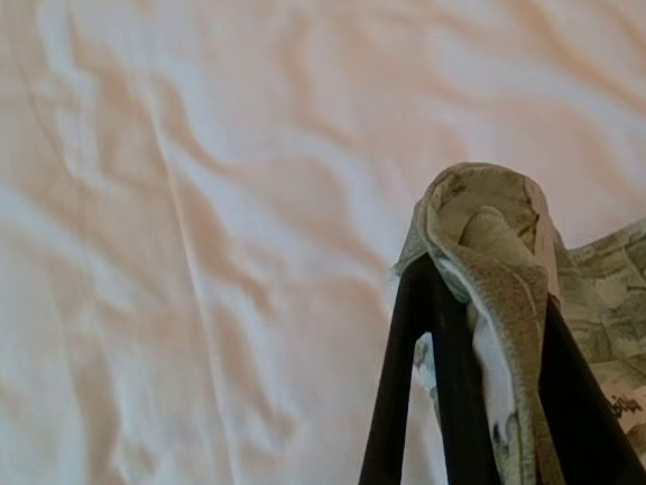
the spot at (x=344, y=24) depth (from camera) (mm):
378
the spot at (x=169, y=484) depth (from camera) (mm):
325
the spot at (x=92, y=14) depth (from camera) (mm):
403
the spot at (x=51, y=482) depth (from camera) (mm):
339
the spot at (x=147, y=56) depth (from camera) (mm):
390
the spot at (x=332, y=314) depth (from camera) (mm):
332
